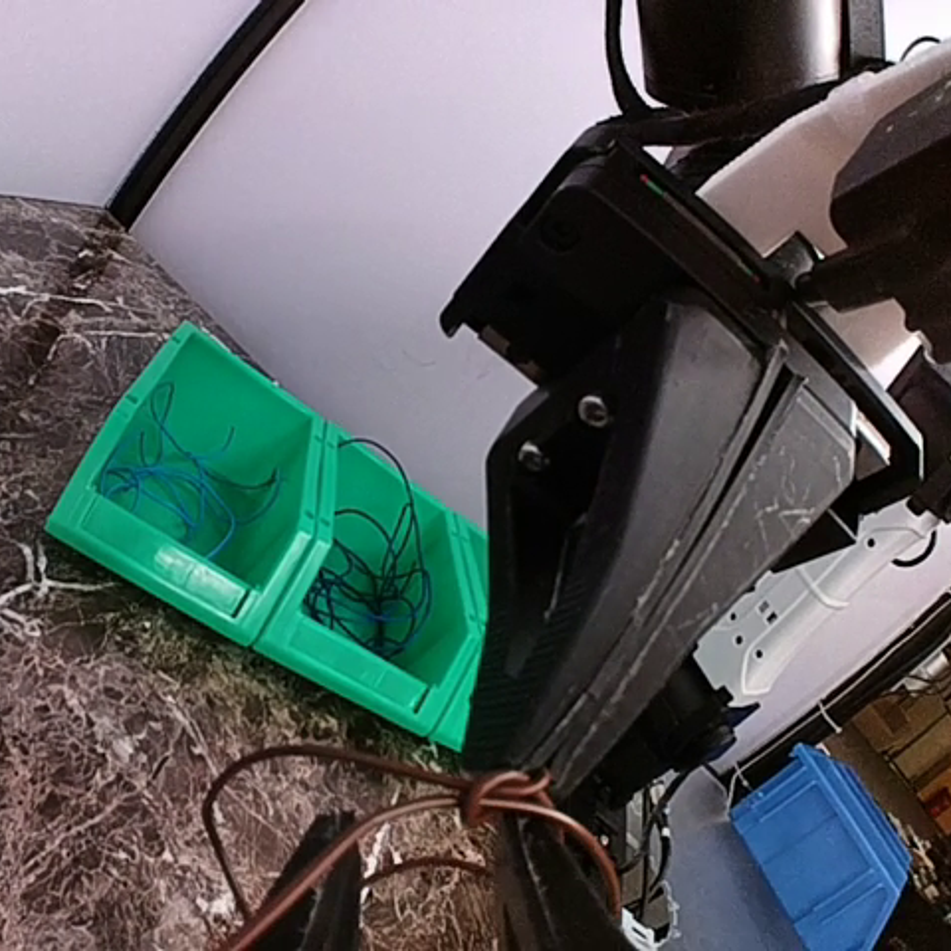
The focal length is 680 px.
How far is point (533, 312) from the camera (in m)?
0.136
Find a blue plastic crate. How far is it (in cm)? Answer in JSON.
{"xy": [829, 850], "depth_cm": 52.4}
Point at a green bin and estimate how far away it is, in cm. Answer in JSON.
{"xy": [256, 444], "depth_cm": 45.6}
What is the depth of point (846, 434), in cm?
10.4
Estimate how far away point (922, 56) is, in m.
0.067
